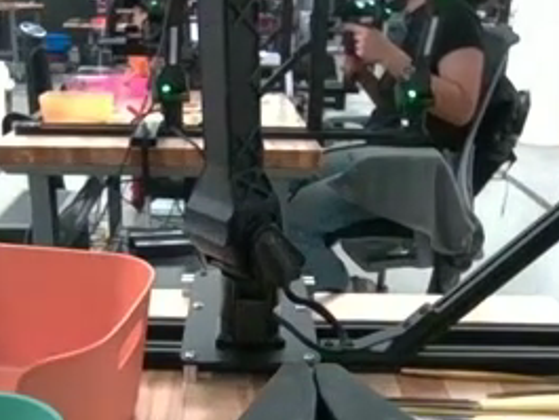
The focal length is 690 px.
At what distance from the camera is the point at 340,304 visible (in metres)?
0.737

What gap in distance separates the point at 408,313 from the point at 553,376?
0.497ft

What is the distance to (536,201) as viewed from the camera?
3650mm

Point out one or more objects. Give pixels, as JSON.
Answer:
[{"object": "person", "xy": [418, 41]}]

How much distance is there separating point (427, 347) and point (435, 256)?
1219 mm

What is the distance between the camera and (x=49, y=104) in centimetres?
182.2

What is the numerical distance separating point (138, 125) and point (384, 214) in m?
0.684

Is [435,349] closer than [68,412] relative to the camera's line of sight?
No

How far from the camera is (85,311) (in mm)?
586

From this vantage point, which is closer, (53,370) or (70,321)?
(53,370)

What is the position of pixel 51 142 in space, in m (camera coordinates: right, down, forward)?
(-0.546, -0.159, 1.634)

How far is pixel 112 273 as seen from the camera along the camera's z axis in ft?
1.894

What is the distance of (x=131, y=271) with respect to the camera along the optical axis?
56.9 cm

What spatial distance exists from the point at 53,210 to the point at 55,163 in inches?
6.55

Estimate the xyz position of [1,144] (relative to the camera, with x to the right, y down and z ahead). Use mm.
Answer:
(-647, -150, 1579)

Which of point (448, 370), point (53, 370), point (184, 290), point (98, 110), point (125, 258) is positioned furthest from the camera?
point (98, 110)

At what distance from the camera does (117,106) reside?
194.2cm

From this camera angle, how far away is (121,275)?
1.887ft
